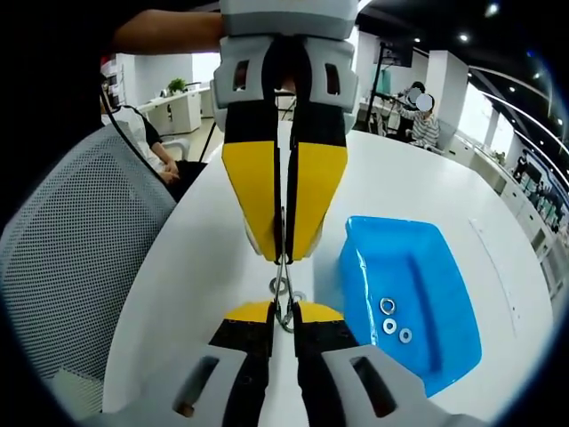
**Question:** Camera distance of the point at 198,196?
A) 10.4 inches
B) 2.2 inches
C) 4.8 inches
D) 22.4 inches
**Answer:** A) 10.4 inches

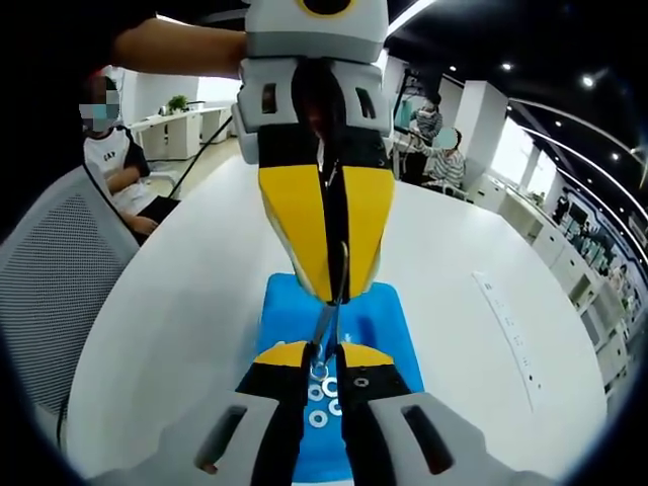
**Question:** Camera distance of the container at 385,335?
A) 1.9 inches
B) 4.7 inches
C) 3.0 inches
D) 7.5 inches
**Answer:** D) 7.5 inches

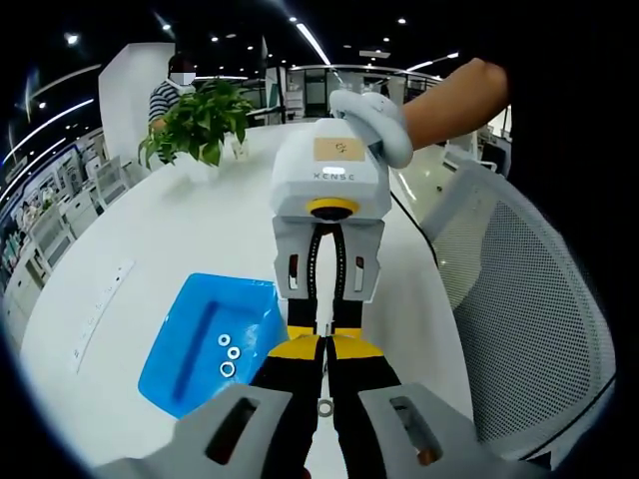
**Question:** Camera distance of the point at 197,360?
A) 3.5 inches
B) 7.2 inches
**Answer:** B) 7.2 inches

